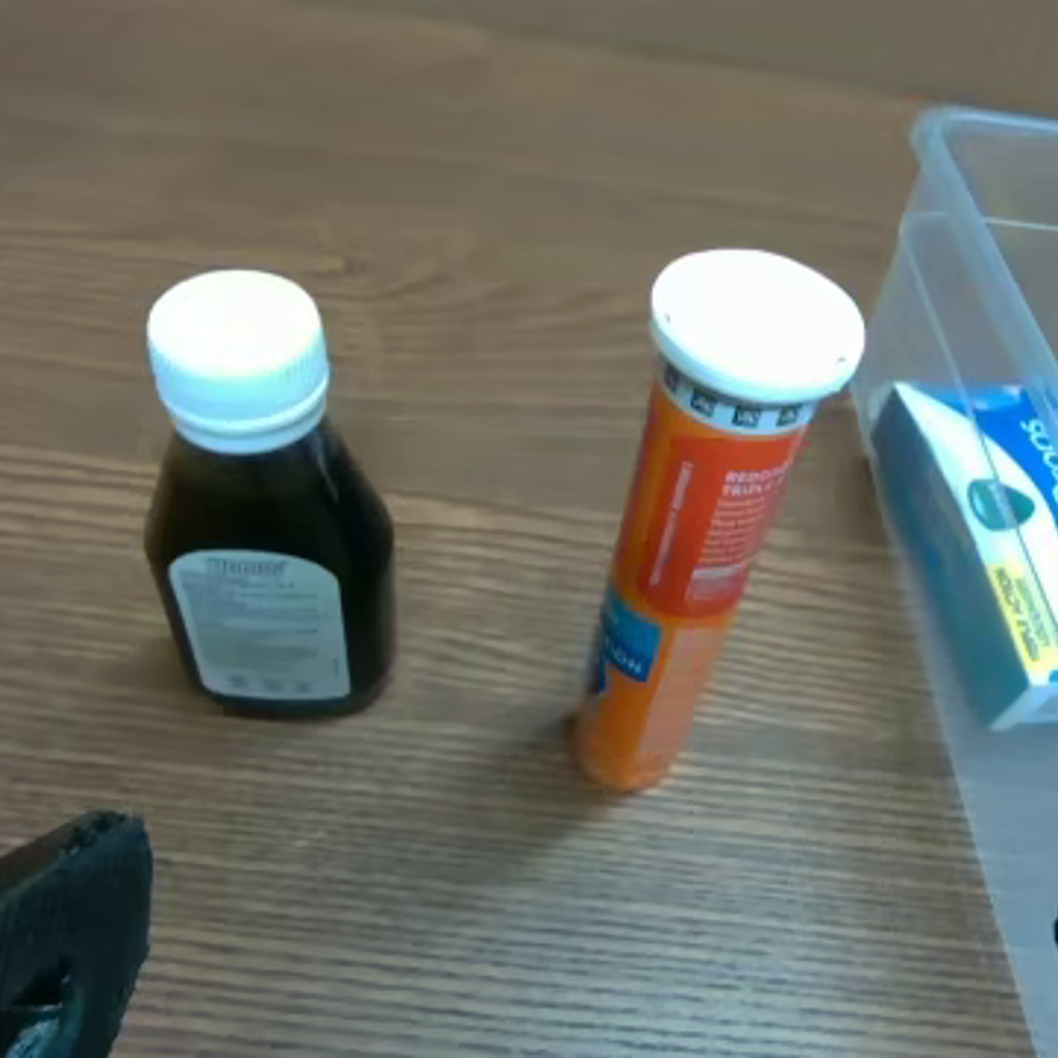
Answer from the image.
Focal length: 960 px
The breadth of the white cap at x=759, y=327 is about 0.033 m.
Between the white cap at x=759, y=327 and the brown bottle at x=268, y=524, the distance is 0.102 m.
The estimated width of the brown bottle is 0.042 m.
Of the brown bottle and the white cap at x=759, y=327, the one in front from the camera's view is the white cap.
